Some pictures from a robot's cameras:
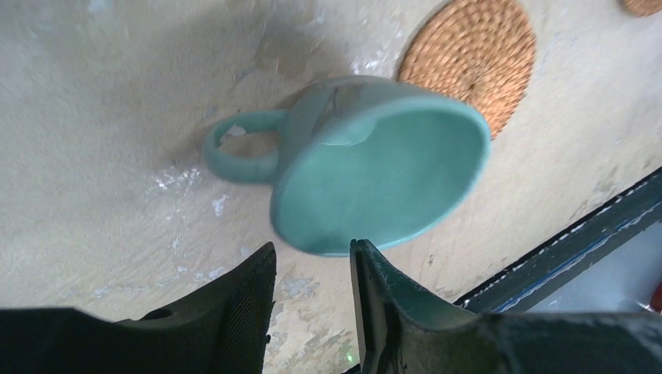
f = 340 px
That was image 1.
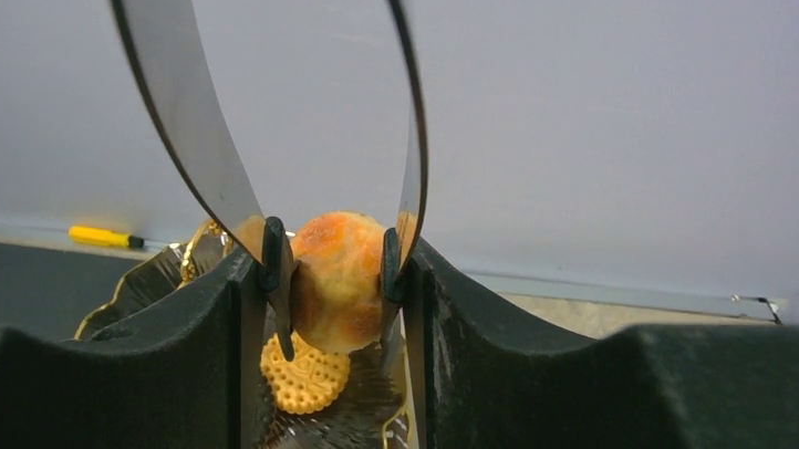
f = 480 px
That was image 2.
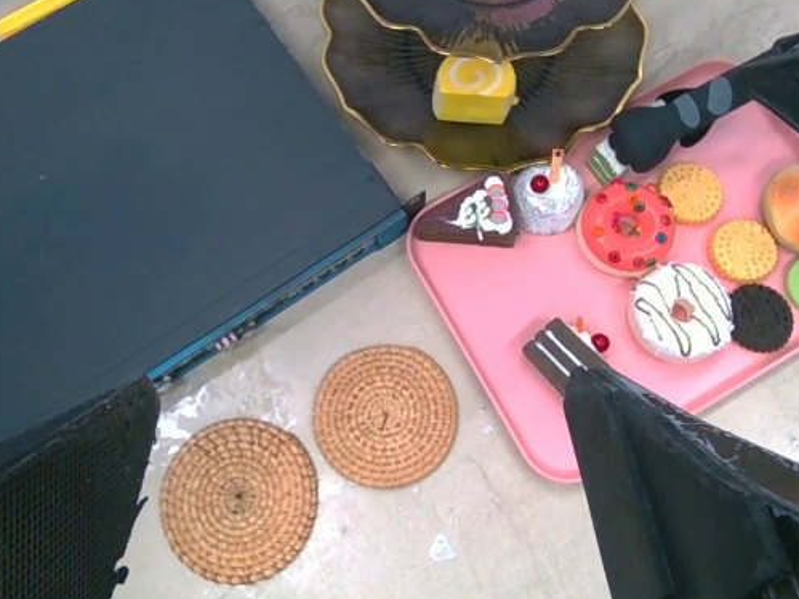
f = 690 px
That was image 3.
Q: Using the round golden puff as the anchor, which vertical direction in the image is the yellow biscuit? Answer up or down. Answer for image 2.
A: Down
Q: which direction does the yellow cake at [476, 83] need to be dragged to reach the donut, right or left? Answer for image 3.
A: Right
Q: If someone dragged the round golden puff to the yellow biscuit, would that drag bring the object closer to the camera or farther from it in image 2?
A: Farther
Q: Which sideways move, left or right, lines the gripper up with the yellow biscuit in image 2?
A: Left
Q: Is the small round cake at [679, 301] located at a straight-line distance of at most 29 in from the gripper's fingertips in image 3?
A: Yes
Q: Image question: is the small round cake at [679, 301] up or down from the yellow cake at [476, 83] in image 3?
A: Down
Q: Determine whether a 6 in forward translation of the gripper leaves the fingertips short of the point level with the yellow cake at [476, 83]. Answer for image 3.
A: Yes
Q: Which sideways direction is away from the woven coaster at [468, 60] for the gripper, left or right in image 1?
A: Left
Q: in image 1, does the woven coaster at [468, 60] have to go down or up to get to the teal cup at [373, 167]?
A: Down
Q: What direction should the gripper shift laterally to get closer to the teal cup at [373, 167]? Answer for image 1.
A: Right
